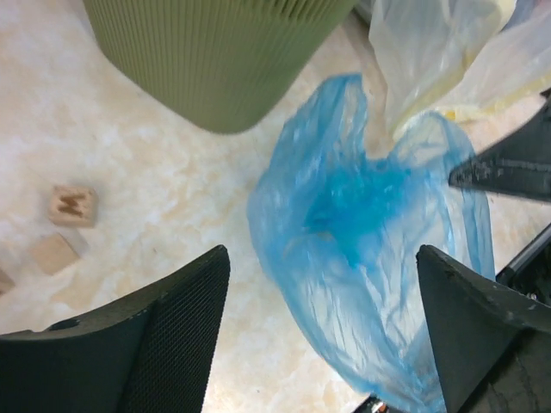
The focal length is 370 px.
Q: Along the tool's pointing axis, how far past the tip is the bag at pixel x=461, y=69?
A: 10.0 in
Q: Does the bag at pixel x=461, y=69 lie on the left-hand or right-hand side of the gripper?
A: right
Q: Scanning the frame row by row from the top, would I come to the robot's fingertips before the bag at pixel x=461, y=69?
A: no
